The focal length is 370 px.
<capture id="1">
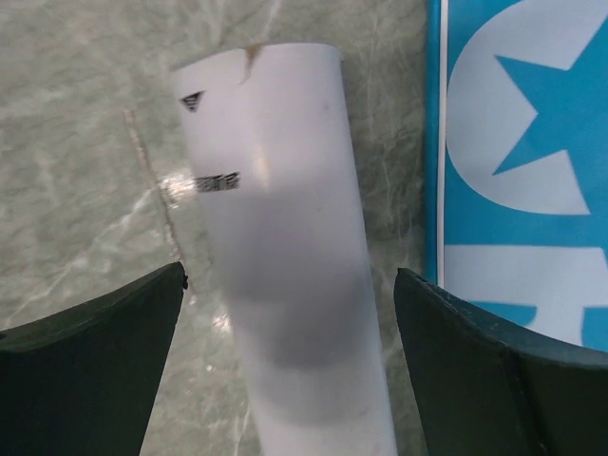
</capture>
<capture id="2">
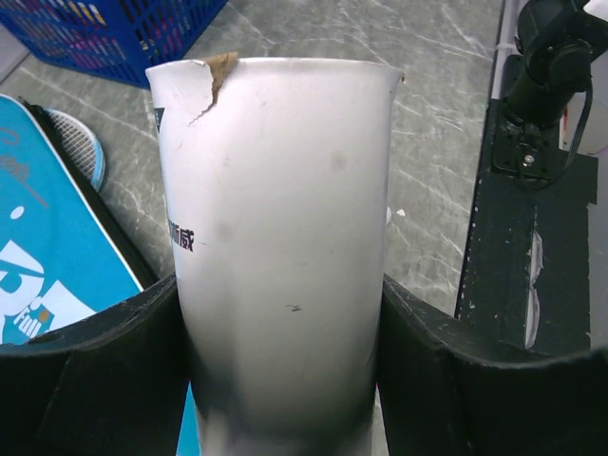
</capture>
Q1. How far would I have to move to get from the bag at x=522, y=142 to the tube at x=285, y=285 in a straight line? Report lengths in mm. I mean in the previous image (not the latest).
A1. 118 mm

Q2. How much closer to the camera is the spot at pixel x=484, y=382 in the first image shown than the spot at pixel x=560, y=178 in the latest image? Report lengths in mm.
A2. 340 mm

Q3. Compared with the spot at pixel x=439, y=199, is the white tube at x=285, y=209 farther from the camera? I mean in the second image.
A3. no

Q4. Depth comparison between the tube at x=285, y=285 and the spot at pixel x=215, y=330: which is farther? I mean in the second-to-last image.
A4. the spot at pixel x=215, y=330

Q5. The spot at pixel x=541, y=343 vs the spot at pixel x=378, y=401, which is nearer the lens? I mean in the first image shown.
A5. the spot at pixel x=541, y=343

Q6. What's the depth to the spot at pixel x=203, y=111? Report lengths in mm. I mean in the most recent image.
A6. 79 mm

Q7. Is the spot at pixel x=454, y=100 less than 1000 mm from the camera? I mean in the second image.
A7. yes

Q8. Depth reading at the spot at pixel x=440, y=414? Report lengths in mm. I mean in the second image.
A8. 71 mm

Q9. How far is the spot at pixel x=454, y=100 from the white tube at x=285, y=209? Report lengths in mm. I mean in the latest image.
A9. 483 mm

